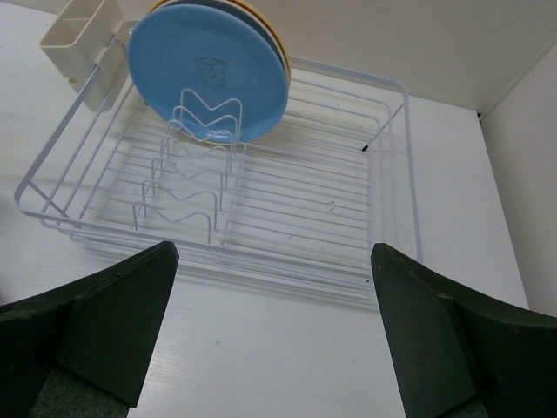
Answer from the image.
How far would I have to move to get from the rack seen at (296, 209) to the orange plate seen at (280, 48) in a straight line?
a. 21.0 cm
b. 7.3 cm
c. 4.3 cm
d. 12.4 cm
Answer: a. 21.0 cm
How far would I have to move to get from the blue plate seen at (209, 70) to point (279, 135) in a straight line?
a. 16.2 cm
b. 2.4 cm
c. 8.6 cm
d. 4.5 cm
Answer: a. 16.2 cm
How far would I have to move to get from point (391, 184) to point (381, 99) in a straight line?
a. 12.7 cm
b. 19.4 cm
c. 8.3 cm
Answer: b. 19.4 cm
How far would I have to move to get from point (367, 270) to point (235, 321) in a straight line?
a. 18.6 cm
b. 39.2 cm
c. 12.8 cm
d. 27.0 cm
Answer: a. 18.6 cm
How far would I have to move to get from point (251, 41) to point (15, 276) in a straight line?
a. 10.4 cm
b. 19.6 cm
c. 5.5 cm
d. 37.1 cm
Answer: d. 37.1 cm
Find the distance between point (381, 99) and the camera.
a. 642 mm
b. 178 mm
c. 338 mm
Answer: a. 642 mm
